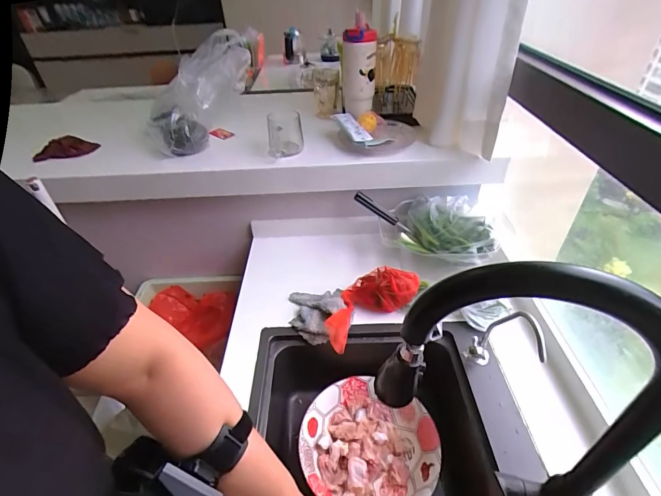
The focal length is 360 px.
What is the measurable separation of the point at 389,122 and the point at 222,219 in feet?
1.650

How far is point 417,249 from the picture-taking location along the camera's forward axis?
0.824 m

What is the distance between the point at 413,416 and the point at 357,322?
0.737ft

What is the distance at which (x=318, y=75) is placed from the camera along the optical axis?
1.021 m

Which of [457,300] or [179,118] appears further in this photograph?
[179,118]

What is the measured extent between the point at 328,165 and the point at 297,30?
1.114 m

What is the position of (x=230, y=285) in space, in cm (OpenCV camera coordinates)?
(-30.0, 11.2, 108.0)

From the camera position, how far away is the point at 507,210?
2.916ft

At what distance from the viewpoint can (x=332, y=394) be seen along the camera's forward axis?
2.533 feet

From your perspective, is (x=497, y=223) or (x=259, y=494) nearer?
(x=259, y=494)

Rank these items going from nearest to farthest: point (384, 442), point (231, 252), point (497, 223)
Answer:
point (384, 442)
point (497, 223)
point (231, 252)

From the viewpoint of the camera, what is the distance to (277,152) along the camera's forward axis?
817 millimetres

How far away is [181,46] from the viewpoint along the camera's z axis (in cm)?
209.5

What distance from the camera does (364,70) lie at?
2.854 ft

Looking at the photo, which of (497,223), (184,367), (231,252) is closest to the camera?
(184,367)

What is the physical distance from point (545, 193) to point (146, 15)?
8.589 feet

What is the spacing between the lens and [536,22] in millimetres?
681

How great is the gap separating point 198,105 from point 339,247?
477mm

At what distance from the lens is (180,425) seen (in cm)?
37.0

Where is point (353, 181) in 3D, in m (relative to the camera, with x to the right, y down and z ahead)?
(0.054, -0.154, 0.840)

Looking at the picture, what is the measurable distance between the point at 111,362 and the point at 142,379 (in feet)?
0.124

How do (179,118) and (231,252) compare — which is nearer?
(179,118)

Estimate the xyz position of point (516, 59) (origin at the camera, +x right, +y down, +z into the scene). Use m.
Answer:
(0.364, -0.369, 0.708)
